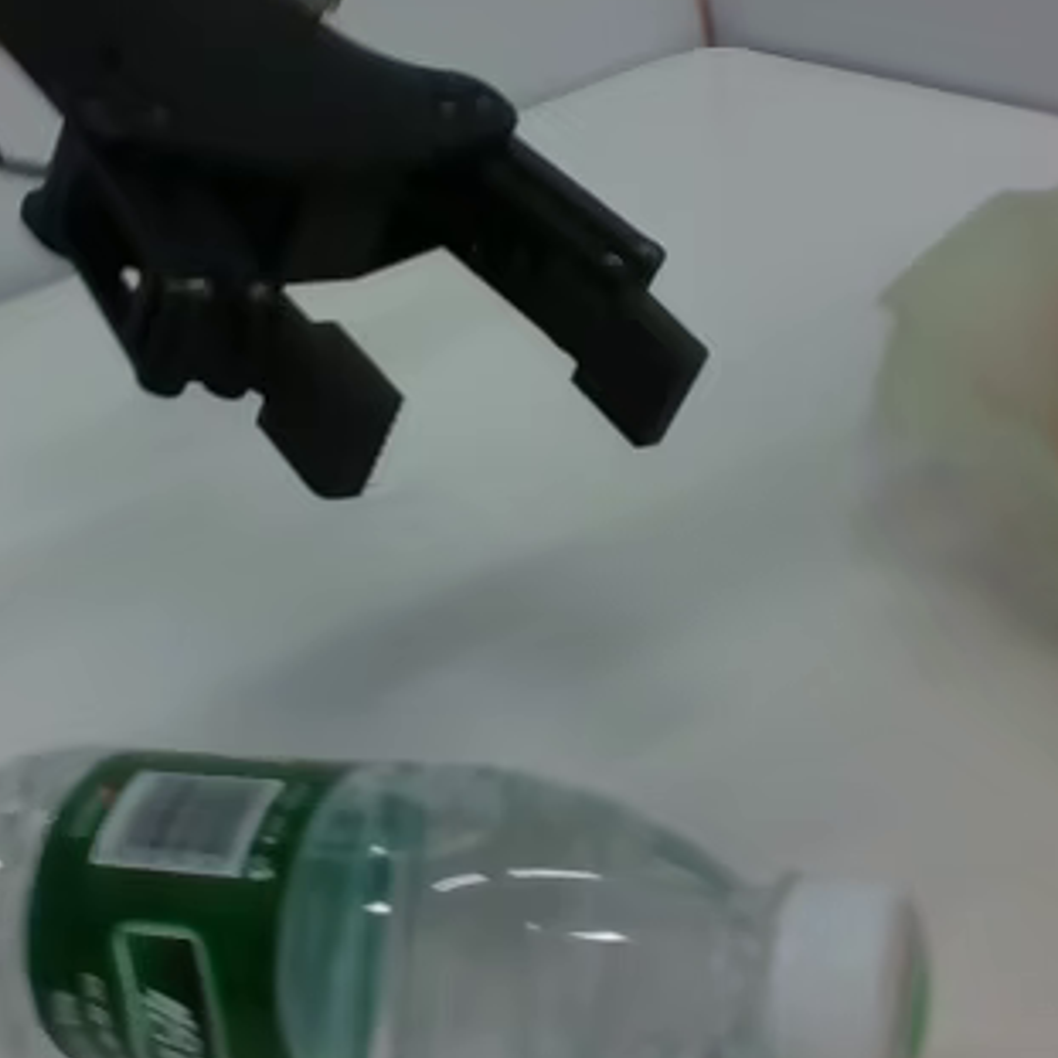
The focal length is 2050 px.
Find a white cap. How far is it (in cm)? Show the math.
Pixel: (848, 971)
Edge pixels: (770, 989), (927, 989)
Size in the image = 927 - 770 = 157 px
True size ≈ 2.5 cm
Distance from the camera = focal length * true size / size in the image = 2050 * 2.5 / 157 = 32.6 cm
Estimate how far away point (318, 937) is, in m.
0.34
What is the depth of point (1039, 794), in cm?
40.7
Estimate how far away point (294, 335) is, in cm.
34.8
